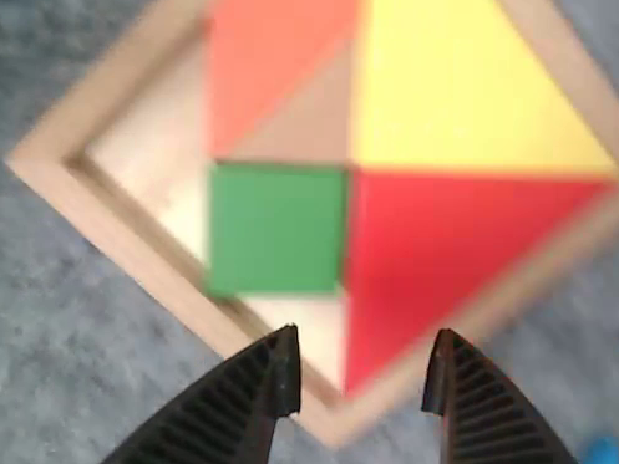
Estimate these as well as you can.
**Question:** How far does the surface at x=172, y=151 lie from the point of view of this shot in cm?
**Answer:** 15.1

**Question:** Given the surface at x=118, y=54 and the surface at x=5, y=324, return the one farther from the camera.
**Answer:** surface at x=5, y=324

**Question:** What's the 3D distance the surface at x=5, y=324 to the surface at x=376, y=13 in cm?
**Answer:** 13.4

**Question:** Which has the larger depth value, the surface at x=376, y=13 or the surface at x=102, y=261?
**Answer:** surface at x=102, y=261

